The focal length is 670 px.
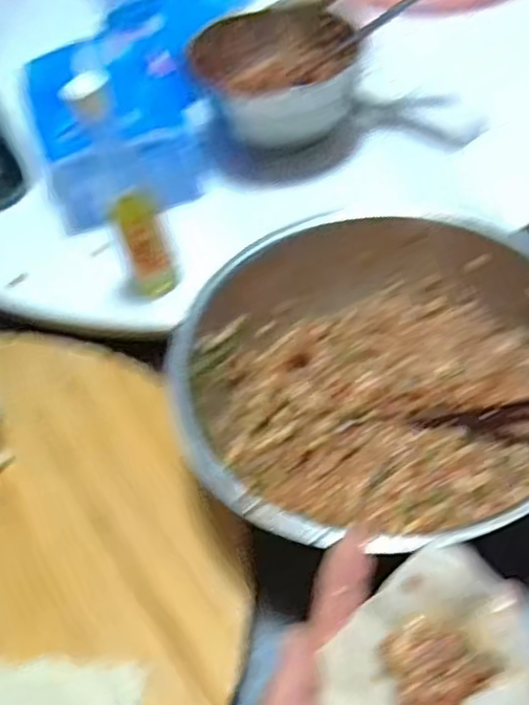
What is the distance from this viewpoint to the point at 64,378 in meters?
0.464

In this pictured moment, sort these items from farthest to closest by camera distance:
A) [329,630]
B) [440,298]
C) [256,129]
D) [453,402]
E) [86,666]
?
[256,129]
[440,298]
[453,402]
[86,666]
[329,630]

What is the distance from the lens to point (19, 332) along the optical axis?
500 mm

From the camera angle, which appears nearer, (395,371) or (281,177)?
(395,371)

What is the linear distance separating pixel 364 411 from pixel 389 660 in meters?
0.163

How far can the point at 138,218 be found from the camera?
0.457 meters

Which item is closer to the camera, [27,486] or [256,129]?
[27,486]

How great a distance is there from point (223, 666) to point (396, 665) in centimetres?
10.9

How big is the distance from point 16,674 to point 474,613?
226 millimetres

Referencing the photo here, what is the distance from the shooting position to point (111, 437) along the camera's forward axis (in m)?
0.424

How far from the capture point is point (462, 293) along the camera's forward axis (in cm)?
42.5

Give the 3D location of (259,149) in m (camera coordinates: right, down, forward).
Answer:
(-0.002, -0.155, 0.558)

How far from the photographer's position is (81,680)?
1.036 ft

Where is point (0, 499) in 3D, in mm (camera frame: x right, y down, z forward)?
(-153, 87, 395)

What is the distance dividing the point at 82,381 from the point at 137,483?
9.7cm

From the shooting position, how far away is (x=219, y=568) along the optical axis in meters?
0.353

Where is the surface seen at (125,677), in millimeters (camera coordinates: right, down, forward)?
(-70, 160, 317)

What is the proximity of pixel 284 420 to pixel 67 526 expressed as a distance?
0.138 meters

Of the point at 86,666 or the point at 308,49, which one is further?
the point at 308,49

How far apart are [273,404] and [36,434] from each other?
15.3 cm

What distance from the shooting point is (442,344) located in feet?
1.305

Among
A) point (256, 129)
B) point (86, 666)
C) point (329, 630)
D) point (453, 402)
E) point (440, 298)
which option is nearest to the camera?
point (329, 630)

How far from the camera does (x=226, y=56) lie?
58.0cm
